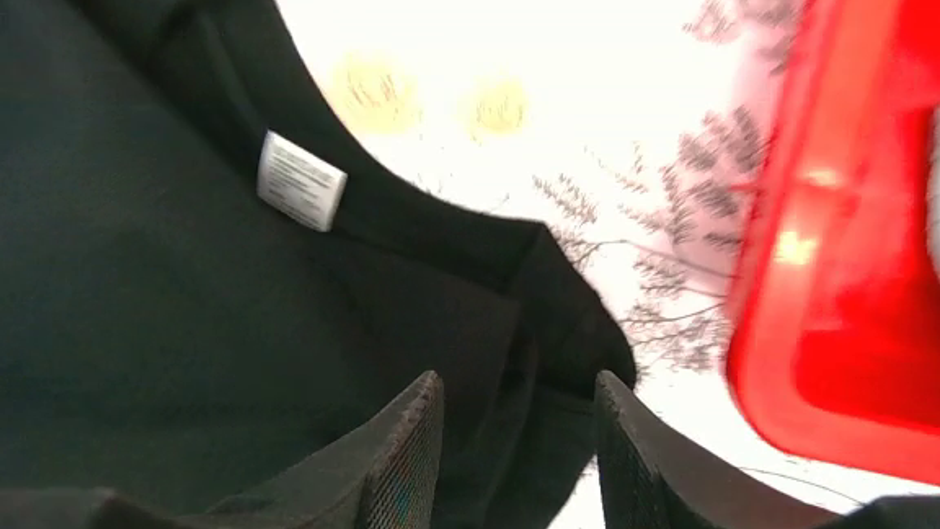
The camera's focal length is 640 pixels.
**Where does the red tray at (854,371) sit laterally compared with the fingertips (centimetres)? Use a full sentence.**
For the fingers to line up with the red tray at (854,371), the hand should shift 11.0 cm to the right.

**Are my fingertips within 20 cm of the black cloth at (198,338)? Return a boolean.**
True

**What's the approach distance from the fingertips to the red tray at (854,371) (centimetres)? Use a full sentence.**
Moving straight along its axis, the tool tip reaches the level of the red tray at (854,371) after 3.7 cm.

